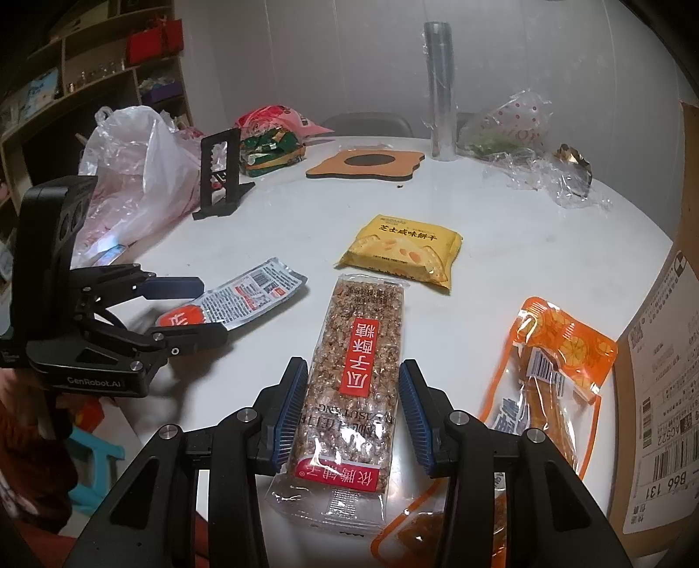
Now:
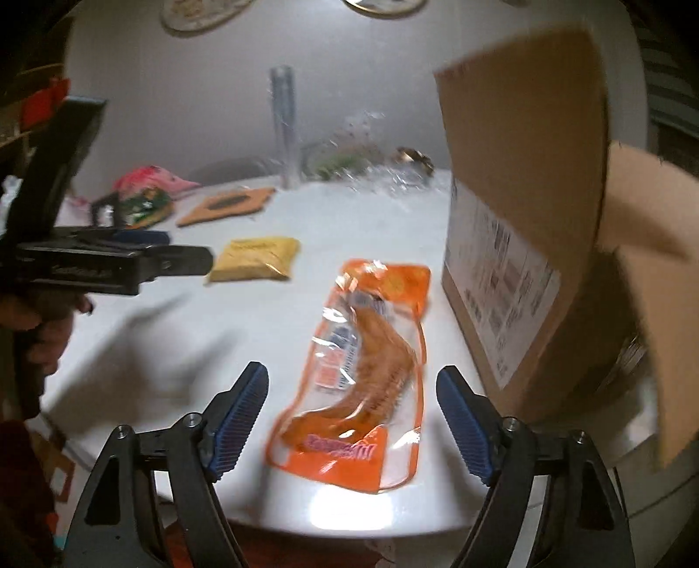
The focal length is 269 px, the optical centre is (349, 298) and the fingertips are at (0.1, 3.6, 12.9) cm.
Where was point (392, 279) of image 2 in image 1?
[573, 342]
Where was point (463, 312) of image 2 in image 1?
[629, 421]
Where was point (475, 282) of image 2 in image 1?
[663, 403]
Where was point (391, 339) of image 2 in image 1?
[560, 437]
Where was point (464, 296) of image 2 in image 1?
[640, 405]
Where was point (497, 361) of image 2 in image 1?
[638, 504]
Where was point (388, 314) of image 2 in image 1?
[564, 398]
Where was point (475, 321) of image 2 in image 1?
[640, 443]
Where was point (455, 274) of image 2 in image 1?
[639, 370]
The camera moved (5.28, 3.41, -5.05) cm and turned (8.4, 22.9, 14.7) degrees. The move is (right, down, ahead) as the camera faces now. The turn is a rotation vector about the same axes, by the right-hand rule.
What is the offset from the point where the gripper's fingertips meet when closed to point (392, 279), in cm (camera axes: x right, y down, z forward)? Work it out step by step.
Same point in image 1: (573, 342)
Lens distortion: too large to triangulate
Estimated depth: about 21.3 cm
Right of the camera = (x - centre x) * depth / focal length = (392 - 349) * 21.3 / 269 = 3.4 cm
Down from the camera = (y - centre y) * depth / focal length = (279 - 298) * 21.3 / 269 = -1.5 cm
Offset = (right, down, depth) - fingertips = (3.4, -1.5, 21.3) - (0.1, 3.6, 12.9) = (3.3, -5.1, 8.4) cm
Between the fingers? no
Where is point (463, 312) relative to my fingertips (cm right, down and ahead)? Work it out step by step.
Same point in image 1: (629, 421)
Lens distortion: too large to triangulate
Estimated depth: about 17.5 cm
Right of the camera: about 7.9 cm
Down from the camera: about 1.0 cm
Offset = (right, down, depth) - fingertips = (7.9, 1.0, 17.5) - (0.1, 3.6, 12.9) = (7.8, -2.6, 4.6) cm
Between the fingers? no
